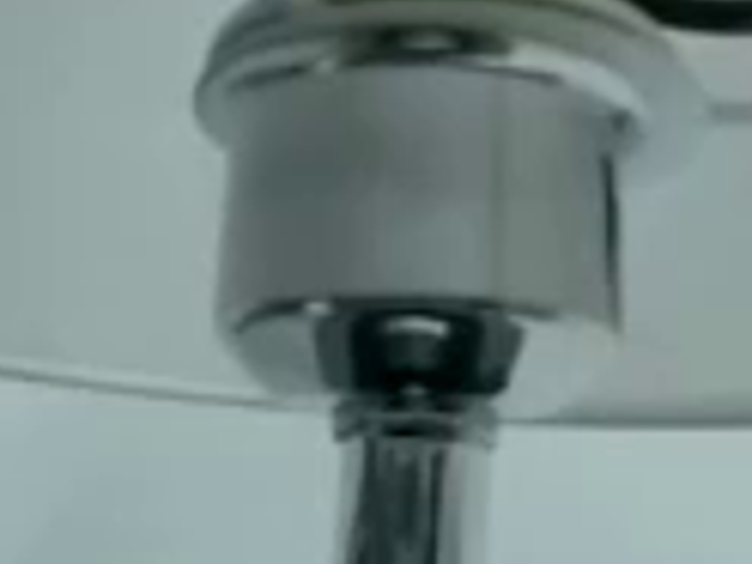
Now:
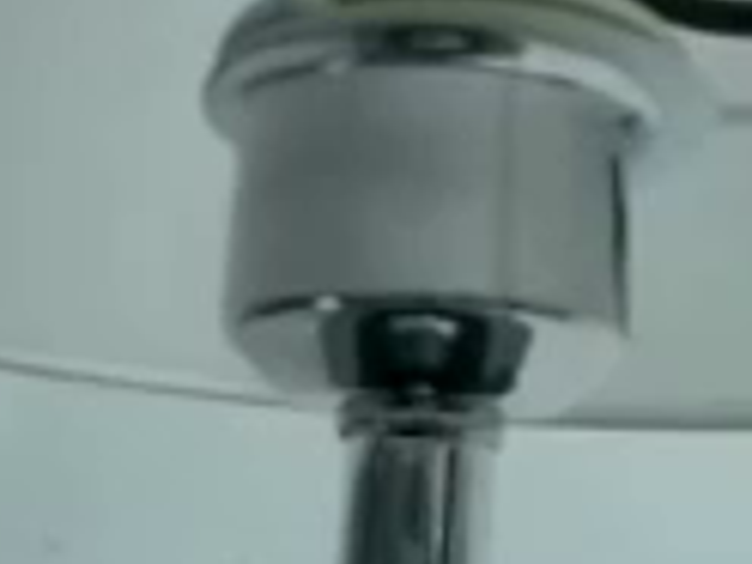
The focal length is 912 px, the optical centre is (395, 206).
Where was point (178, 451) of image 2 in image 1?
out of view
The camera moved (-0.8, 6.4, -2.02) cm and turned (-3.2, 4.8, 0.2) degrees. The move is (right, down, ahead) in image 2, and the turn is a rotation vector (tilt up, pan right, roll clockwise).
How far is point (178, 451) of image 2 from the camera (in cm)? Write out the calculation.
Match in image 1: out of view, so can't triangulate
Depth ≈ 44.6 cm
